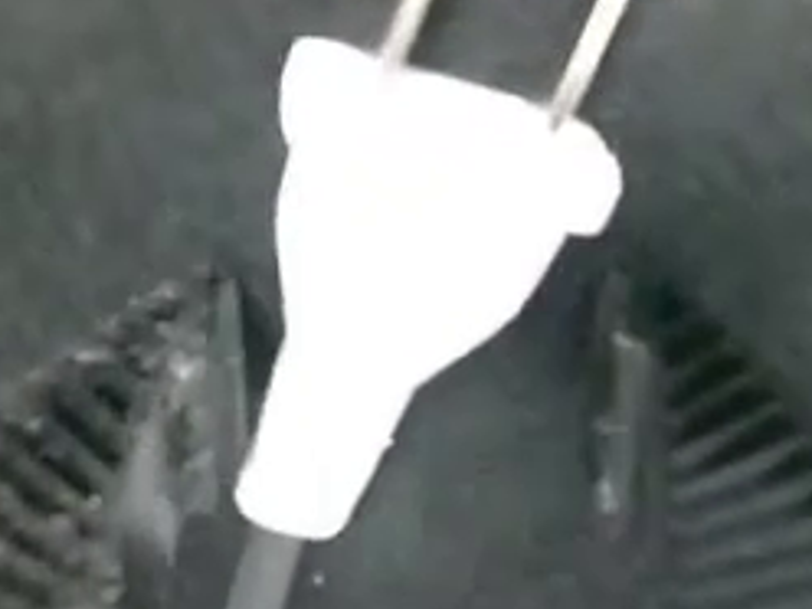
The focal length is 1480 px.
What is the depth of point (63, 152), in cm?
11.1
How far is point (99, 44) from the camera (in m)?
0.107
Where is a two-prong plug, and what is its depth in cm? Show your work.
Location: (427, 184)
Opposite edges: (277, 222), (557, 252)
Size in pixels = √((557 - 277)² + (252 - 222)²) = 282 px
True size ≈ 2.1 cm
Distance from the camera = focal length × true size / size in pixels = 1480 × 2.1 / 282 = 11.0 cm
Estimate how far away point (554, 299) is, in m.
0.116
